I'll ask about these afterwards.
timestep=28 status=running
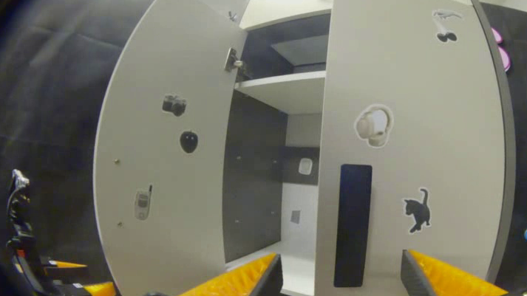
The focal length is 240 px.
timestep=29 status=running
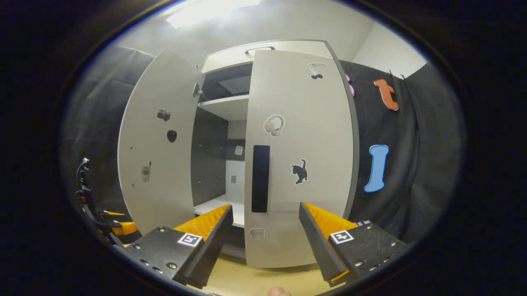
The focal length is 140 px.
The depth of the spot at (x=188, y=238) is 6.3 cm.
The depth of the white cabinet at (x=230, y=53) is 41.1 cm.
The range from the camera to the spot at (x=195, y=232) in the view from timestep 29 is 7.9 cm.
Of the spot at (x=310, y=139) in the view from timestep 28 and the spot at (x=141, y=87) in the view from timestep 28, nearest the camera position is the spot at (x=141, y=87) in the view from timestep 28.
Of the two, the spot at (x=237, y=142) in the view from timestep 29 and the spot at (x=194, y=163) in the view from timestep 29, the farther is the spot at (x=237, y=142) in the view from timestep 29.
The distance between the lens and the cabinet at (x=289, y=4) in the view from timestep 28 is 46.9 cm.
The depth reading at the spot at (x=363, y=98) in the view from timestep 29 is 56.8 cm.
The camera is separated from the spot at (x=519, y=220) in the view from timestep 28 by 35.1 cm.
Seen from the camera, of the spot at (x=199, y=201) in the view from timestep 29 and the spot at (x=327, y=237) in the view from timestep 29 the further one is the spot at (x=199, y=201) in the view from timestep 29.
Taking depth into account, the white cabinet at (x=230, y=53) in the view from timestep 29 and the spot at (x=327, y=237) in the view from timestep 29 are 67.7 cm apart.
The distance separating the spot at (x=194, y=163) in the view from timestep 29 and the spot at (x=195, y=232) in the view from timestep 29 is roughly 46.3 cm.
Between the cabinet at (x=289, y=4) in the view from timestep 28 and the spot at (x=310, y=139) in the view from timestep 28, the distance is 44.1 cm.
